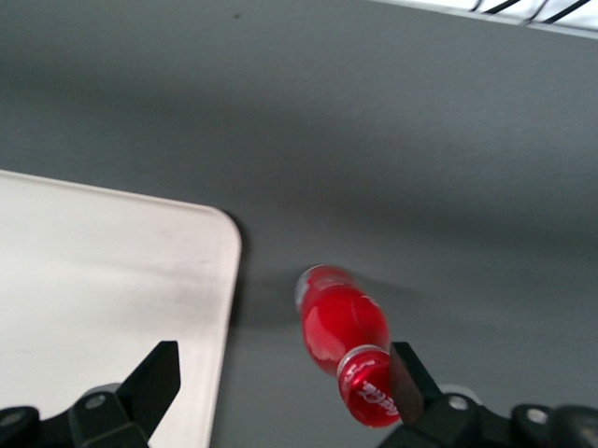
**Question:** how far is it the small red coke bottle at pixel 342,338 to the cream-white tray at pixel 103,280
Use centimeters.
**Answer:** 24.1

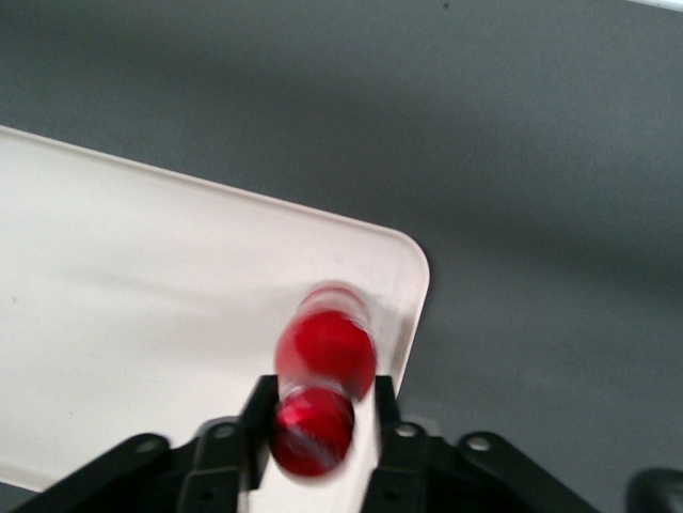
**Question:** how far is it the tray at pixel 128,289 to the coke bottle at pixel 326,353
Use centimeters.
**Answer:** 22.0

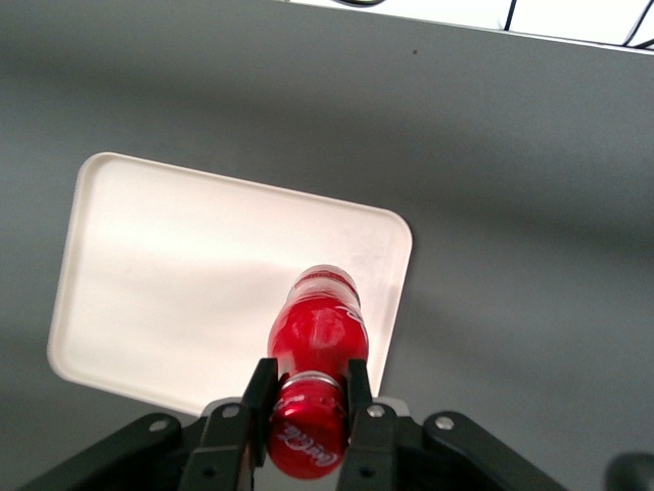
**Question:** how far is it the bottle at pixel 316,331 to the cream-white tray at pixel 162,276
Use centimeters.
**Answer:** 32.8

